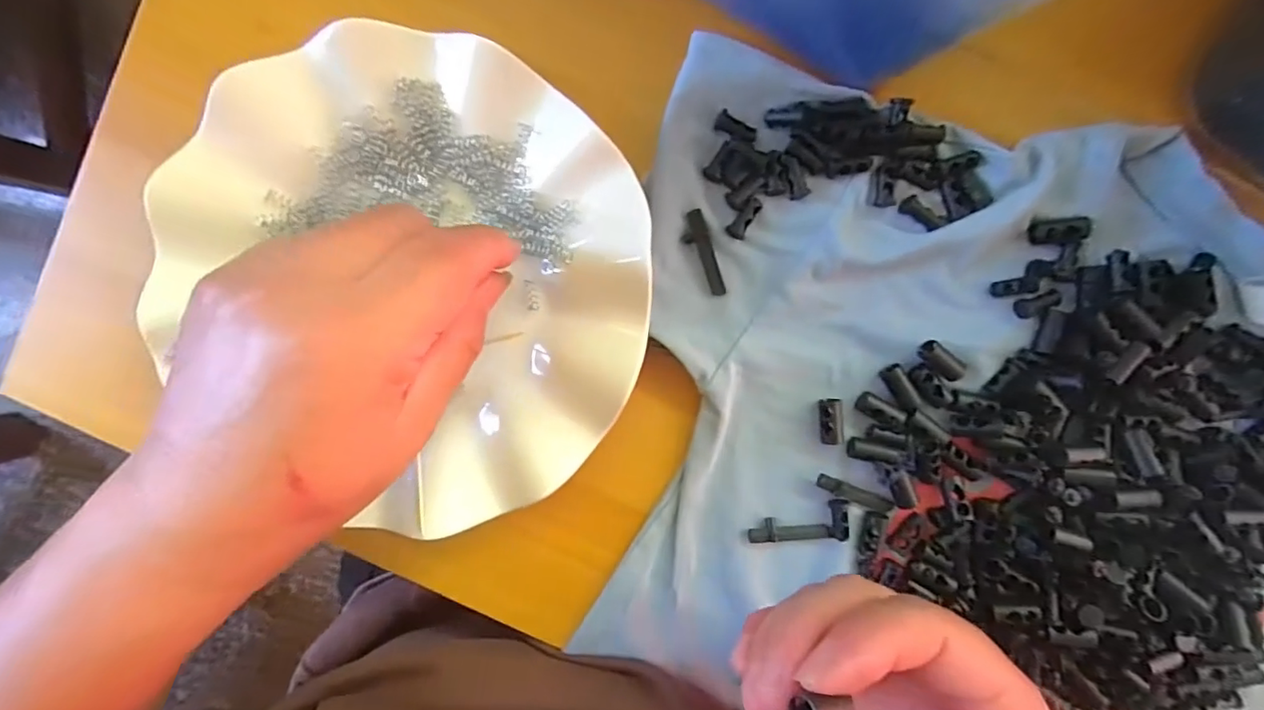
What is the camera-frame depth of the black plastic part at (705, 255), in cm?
21.7
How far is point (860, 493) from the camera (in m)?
0.22
